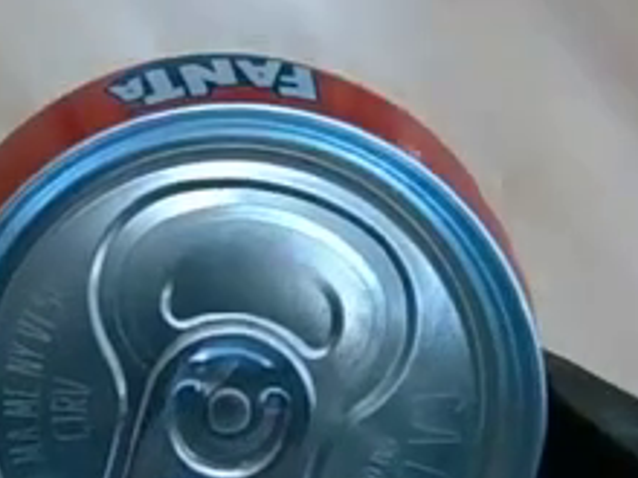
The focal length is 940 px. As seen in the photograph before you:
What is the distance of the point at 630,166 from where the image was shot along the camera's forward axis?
310 mm

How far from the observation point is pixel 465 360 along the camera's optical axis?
3.45 inches

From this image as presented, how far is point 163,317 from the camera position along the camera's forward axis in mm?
82

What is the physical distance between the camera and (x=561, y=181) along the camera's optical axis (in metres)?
0.306

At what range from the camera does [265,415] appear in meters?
0.084

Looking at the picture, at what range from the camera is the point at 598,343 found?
30.8 centimetres

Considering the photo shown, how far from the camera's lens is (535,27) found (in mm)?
304

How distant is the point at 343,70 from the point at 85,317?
22.1 centimetres

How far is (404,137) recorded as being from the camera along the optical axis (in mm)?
84

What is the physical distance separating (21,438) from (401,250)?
37 mm

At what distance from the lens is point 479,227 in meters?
0.085

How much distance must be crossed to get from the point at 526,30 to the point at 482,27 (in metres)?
0.013

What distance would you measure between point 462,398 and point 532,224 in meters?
0.222

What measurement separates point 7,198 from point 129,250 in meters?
0.011

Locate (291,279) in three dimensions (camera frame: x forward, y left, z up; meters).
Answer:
(0.083, 0.003, -0.004)

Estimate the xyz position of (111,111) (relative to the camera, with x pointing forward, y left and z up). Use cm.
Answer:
(8.0, 1.8, 1.1)

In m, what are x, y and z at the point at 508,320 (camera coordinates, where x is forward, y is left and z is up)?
(0.087, -0.016, -0.007)

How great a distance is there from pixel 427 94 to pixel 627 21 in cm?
6.4
